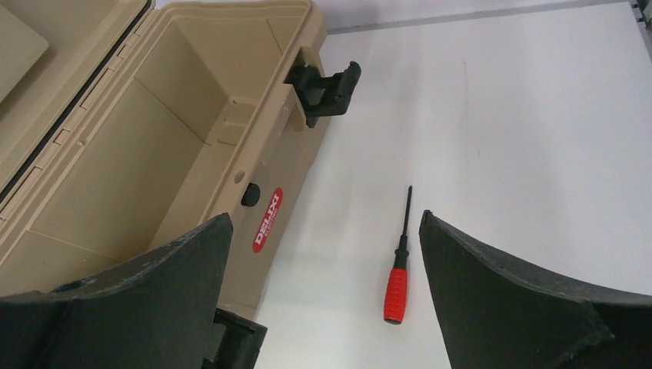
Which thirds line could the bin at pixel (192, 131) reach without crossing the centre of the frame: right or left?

Left.

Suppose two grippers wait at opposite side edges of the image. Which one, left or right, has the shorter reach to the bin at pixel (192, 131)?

Left.

